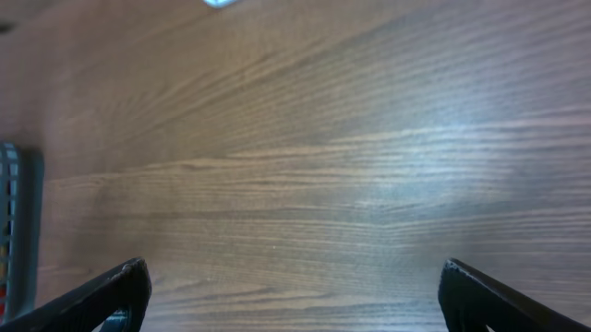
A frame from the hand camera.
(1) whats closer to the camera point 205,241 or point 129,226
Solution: point 205,241
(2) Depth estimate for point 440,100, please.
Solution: about 0.285 m
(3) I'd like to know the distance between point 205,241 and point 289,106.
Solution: about 0.210 m
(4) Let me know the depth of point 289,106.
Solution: about 0.359 m
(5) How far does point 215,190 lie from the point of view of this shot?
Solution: about 0.399 m
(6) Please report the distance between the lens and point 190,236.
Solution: about 0.413 m
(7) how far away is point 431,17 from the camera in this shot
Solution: about 0.295 m
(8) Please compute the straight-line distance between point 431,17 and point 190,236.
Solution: about 0.390 m
